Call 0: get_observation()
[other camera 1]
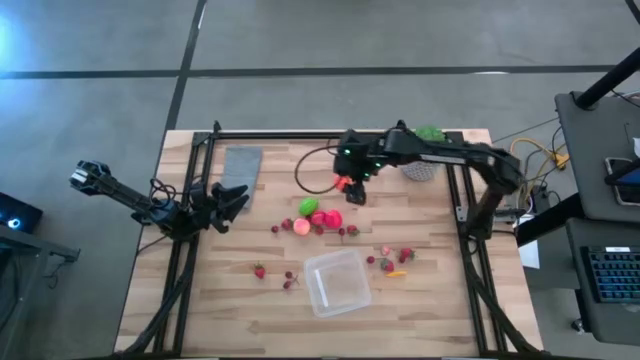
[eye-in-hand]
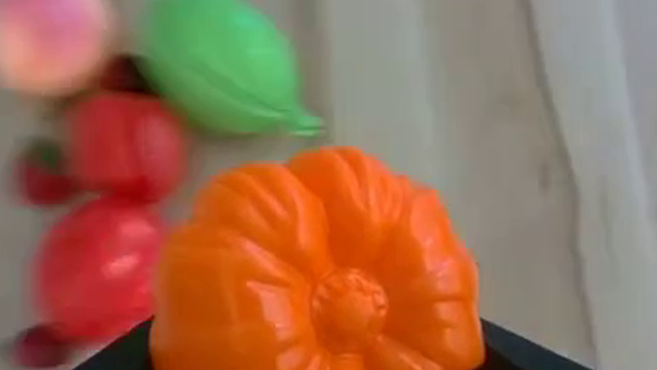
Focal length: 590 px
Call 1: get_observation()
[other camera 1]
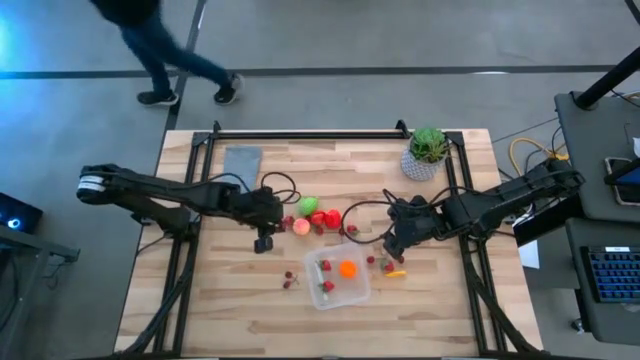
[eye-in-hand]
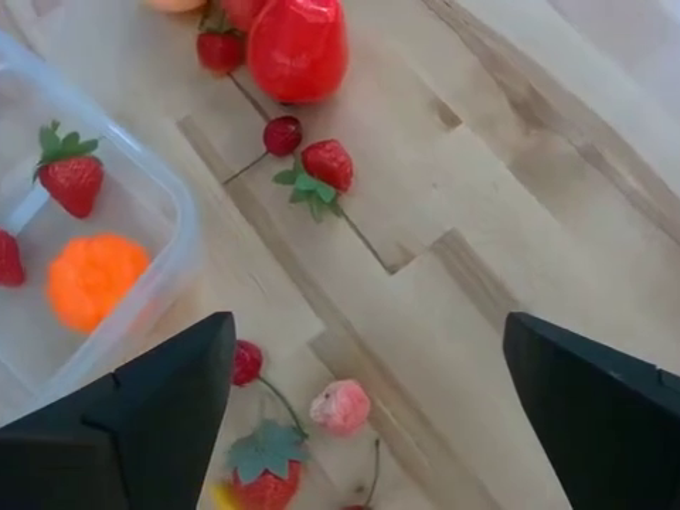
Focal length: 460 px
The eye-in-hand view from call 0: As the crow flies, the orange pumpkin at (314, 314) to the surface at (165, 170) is 0.154 metres.
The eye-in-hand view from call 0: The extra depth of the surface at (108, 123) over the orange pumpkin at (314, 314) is 0.145 metres.
